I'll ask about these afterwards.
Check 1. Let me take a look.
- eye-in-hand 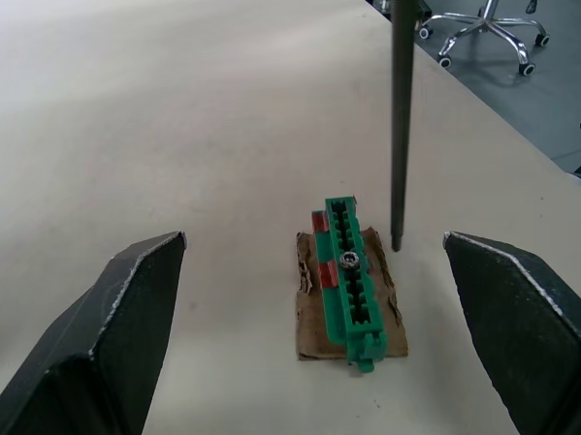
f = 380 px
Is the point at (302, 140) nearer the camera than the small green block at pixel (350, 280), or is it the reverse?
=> The small green block at pixel (350, 280)
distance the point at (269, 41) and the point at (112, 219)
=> 154 mm
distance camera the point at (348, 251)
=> 105 mm
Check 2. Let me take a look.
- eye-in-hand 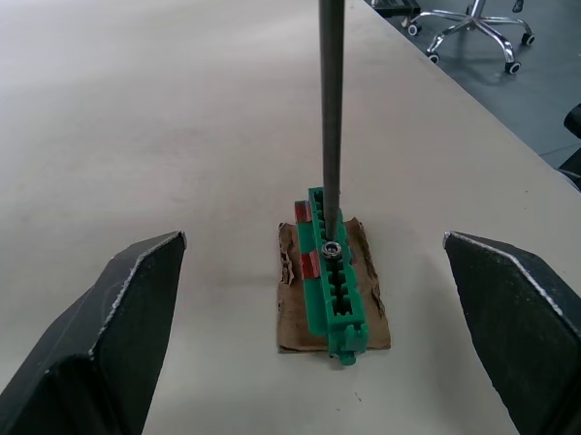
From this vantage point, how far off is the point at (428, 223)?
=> 123 mm
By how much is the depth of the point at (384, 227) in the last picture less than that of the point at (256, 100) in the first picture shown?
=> 65 mm
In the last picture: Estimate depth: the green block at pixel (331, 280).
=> 97 mm
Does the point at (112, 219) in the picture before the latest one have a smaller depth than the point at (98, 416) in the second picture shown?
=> No
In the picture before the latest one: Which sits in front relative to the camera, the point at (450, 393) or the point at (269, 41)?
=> The point at (450, 393)
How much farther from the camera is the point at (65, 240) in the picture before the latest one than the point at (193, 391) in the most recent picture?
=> 42 mm
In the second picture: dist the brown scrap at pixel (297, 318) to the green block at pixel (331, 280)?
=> 14 mm
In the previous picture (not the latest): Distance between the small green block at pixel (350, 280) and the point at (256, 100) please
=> 118 mm
